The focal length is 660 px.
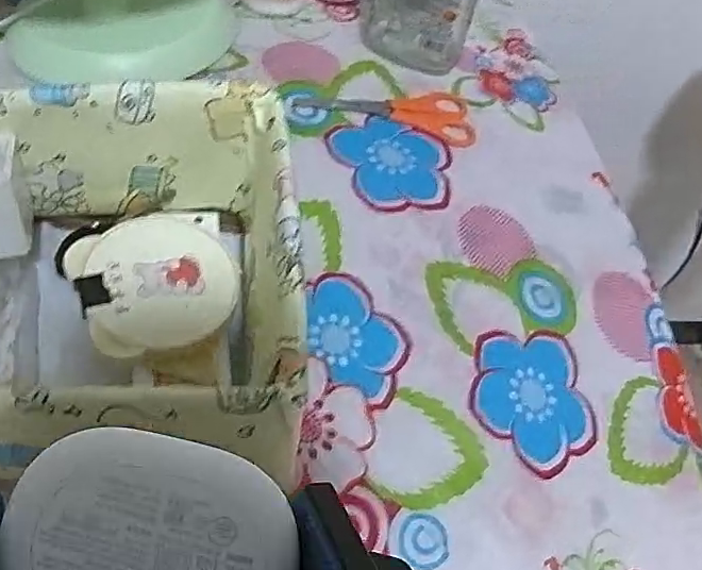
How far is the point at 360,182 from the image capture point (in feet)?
1.321

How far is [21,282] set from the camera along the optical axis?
29.9 centimetres

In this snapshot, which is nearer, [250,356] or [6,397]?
[6,397]

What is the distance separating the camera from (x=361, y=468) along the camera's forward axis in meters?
0.300

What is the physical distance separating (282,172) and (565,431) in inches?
8.04

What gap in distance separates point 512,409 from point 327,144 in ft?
0.653

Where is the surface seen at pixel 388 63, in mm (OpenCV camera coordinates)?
(36, -167, 484)

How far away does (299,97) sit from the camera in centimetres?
43.9

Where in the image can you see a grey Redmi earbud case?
(146, 551)

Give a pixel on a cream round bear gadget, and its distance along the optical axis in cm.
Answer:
(163,286), 28.5 cm

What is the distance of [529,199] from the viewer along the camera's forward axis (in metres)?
0.430

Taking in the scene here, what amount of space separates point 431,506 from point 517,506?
0.155 ft

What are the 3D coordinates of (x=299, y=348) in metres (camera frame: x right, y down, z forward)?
(-0.017, 0.021, 0.214)

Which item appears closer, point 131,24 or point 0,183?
point 0,183

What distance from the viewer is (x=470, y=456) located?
1.038 feet

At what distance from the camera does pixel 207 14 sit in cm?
45.0

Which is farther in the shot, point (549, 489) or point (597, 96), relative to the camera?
point (597, 96)

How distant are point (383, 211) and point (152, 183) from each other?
5.62 inches

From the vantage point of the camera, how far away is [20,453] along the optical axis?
21.5 centimetres
